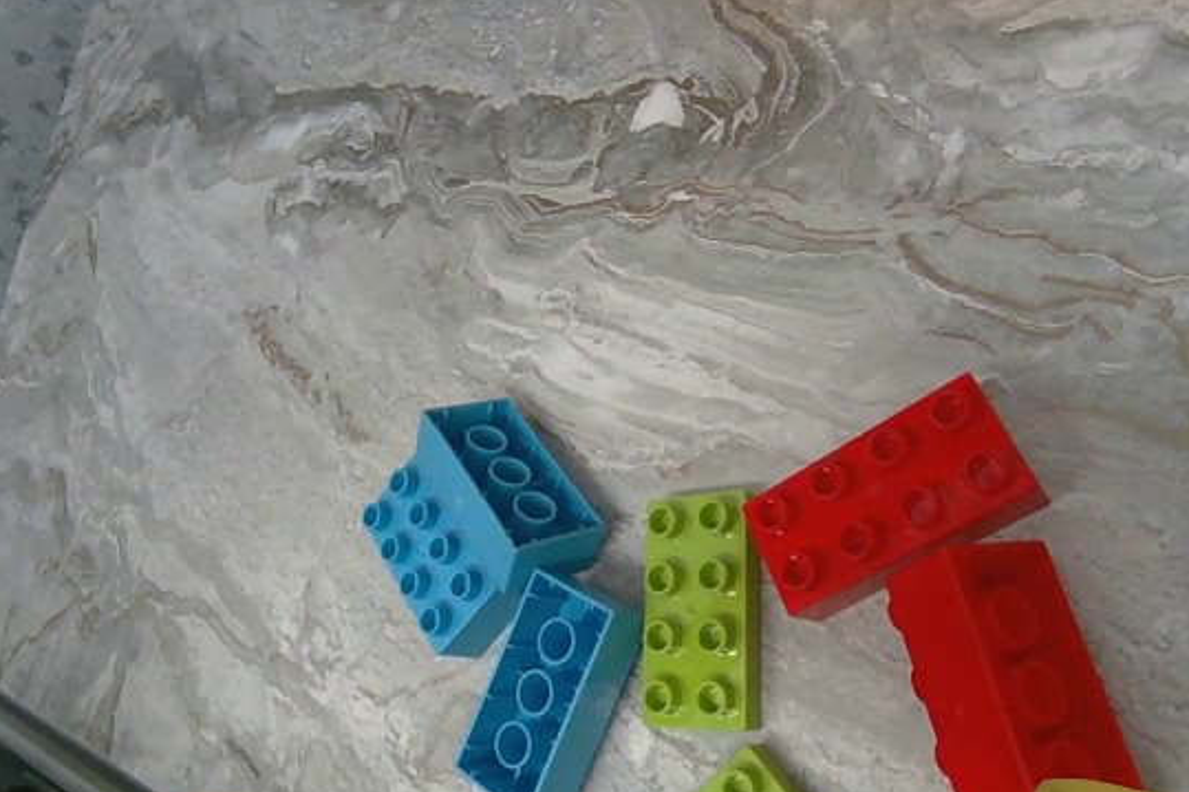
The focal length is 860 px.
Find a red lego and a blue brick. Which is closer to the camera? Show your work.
Red lego: at (940, 475), depth ≈ 19.5 cm
Blue brick: at (563, 669), depth ≈ 24.4 cm
Depths: 19.5 < 24.4
Closer to the camera: red lego
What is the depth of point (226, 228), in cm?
43.3
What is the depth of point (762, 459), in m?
0.242
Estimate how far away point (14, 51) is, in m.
0.609
